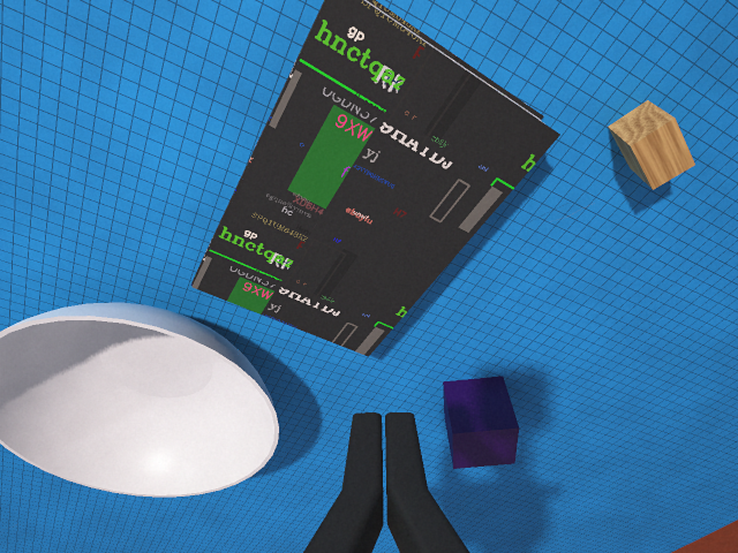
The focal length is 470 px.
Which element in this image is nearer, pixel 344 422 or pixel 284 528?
pixel 344 422

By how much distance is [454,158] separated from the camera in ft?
0.75

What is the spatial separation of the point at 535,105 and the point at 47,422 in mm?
383

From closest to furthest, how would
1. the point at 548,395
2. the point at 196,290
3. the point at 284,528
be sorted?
the point at 196,290
the point at 548,395
the point at 284,528

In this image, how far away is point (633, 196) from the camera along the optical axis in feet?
0.90

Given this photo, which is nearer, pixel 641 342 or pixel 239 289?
pixel 239 289

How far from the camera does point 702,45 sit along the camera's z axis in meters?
0.22

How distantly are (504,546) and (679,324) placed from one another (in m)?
0.37

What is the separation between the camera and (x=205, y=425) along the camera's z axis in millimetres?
374

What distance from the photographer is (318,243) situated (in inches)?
10.15

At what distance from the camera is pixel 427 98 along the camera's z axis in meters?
0.21

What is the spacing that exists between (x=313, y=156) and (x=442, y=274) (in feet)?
0.40

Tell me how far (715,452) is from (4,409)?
1.929 ft

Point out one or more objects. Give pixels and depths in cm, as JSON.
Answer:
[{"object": "book", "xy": [367, 179], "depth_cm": 23.5}, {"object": "block", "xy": [652, 144], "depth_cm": 22.7}, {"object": "bowl", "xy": [133, 401], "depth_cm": 36.9}]

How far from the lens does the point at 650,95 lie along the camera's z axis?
0.24 meters

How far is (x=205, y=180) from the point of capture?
261 mm

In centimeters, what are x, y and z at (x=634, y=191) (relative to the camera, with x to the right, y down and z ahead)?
(15.3, -4.9, 27.2)

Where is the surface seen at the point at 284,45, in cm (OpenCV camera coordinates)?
(-4.0, -10.8, 22.0)
